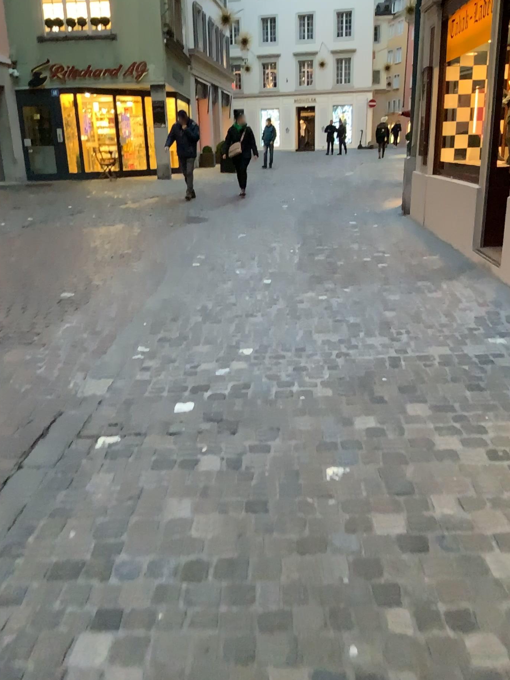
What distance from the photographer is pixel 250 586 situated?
1747 millimetres

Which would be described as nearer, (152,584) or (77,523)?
(152,584)

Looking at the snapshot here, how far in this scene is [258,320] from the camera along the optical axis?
13.9 feet

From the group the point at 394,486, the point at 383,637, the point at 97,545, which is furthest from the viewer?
the point at 394,486

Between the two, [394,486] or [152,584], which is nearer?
[152,584]

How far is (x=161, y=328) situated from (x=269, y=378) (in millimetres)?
1211

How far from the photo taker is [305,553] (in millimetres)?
1867

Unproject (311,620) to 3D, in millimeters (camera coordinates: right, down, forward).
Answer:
(152, 757, 1612)

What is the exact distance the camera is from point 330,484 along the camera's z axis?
222 centimetres

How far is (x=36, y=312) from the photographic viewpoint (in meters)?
4.56

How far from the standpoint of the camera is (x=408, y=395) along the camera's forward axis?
2.91 m

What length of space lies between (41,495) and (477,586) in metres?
1.57

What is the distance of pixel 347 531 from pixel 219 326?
2.39 m

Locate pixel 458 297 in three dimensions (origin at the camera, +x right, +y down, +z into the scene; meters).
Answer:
(1.53, -0.32, 4.44)

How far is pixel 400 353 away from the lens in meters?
3.44

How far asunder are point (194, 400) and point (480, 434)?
138cm

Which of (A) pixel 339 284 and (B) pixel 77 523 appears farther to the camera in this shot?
(A) pixel 339 284

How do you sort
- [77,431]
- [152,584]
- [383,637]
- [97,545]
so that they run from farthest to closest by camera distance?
[77,431], [97,545], [152,584], [383,637]

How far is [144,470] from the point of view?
2405 mm

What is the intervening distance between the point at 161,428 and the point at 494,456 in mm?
1443

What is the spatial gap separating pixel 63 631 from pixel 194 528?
526 millimetres

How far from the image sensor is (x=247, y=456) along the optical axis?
97.0 inches

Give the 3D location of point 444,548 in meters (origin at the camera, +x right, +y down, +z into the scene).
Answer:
(0.59, 0.64, 1.84)
